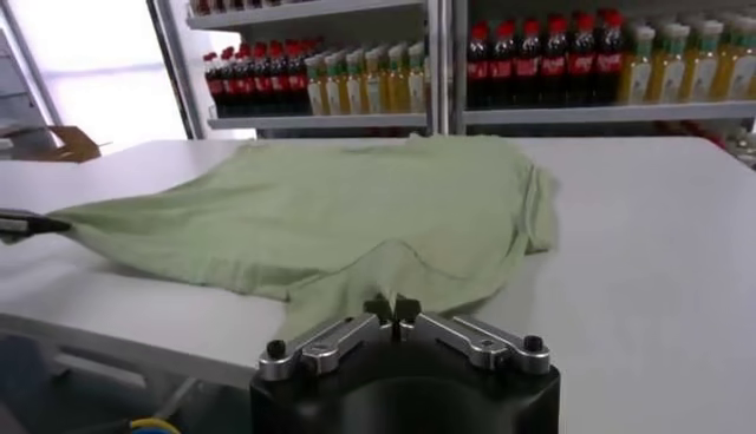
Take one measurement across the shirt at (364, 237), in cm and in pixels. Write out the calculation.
Physical size ≈ 53.7 cm
Edges: (87, 247), (557, 231)
Size in the image = √((557 − 87)² + (247 − 231)²) = 470 px
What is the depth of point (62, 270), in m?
0.448
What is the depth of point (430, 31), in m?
1.080
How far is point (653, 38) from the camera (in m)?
1.057
